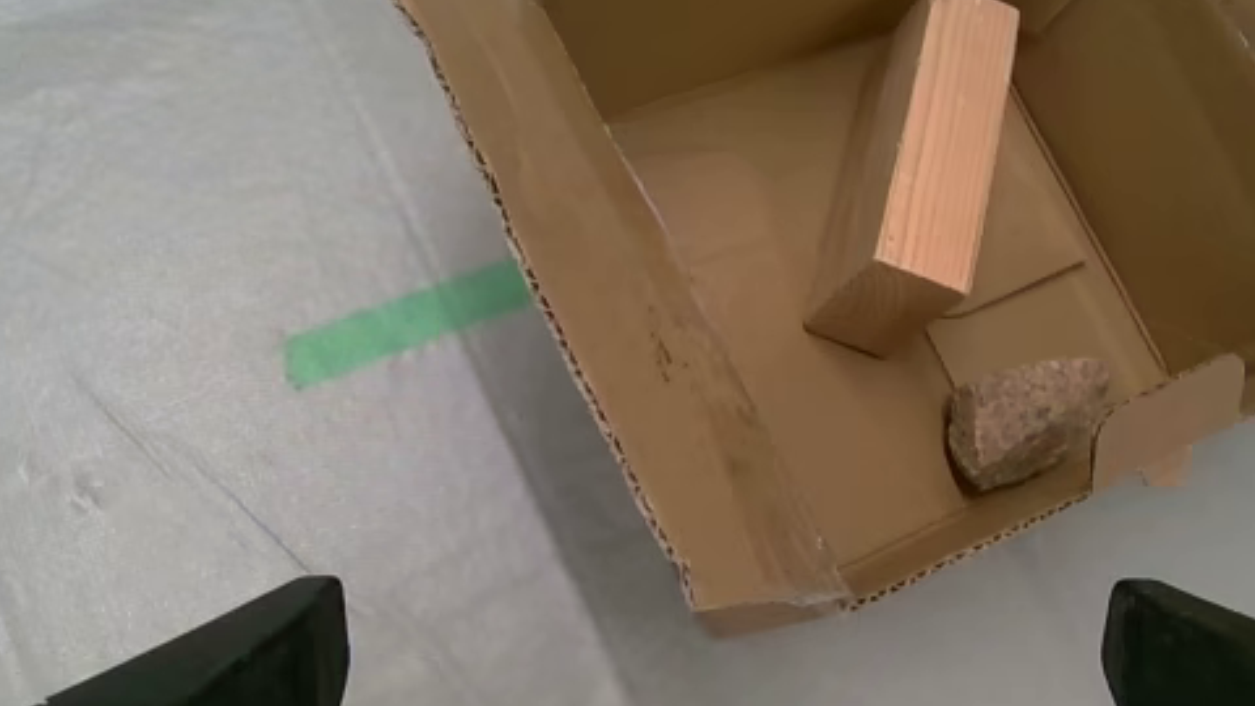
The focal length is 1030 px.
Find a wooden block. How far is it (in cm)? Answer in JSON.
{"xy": [905, 220], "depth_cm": 34.7}
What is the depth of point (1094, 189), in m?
0.43
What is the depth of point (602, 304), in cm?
22.7
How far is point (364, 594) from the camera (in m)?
0.34
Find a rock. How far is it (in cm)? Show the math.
Location: (1015, 419)
Opposite edges: (947, 443), (1104, 400)
Size in the image = sqrt((1104 - 947)^2 + (443 - 400)^2) = 163 px
True size ≈ 6.4 cm
Depth = focal length * true size / size in the image = 1030 * 6.4 / 163 = 40.4 cm
